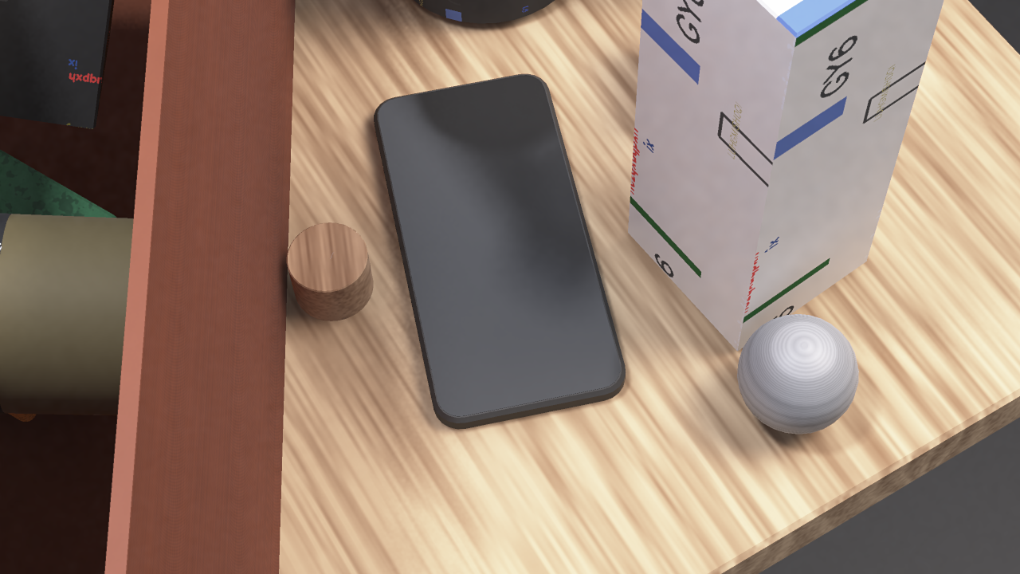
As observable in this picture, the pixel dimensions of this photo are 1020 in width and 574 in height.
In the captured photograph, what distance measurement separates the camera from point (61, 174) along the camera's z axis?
0.692 metres

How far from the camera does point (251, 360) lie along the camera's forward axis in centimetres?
56.9

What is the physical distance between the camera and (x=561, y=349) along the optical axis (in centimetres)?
64.1

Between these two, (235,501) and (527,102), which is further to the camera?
(527,102)

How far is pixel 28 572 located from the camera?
1.996 ft

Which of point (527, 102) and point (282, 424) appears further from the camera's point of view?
point (527, 102)

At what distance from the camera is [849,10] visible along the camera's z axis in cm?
49.3

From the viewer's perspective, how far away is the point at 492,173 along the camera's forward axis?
26.81 inches

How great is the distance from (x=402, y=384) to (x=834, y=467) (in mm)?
161

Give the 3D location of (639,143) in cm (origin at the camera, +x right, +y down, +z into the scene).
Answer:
(4.6, -5.1, 61.7)

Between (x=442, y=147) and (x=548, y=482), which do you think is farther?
(x=442, y=147)

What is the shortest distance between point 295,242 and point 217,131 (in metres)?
0.130

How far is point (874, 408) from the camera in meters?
0.635

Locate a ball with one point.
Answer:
(798, 374)

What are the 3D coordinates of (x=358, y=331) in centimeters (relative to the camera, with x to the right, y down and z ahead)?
(-5.7, 1.7, 65.7)

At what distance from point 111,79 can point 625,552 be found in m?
0.292

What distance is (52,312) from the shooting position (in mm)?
494

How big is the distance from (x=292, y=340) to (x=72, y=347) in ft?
0.541
